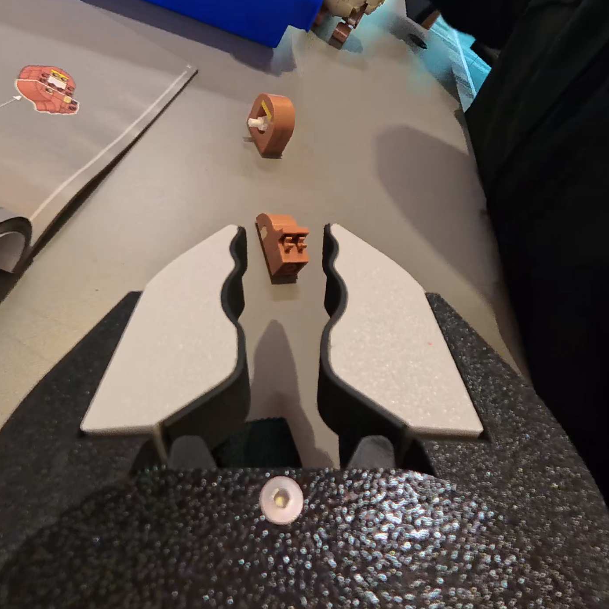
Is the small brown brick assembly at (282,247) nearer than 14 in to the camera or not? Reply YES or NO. YES
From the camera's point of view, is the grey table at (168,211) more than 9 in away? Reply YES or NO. NO
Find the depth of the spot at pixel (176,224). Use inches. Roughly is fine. 7
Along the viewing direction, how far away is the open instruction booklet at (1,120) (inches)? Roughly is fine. 6
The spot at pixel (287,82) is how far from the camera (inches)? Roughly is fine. 11
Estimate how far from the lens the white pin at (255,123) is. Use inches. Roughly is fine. 9
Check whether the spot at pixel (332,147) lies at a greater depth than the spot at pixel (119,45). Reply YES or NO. YES
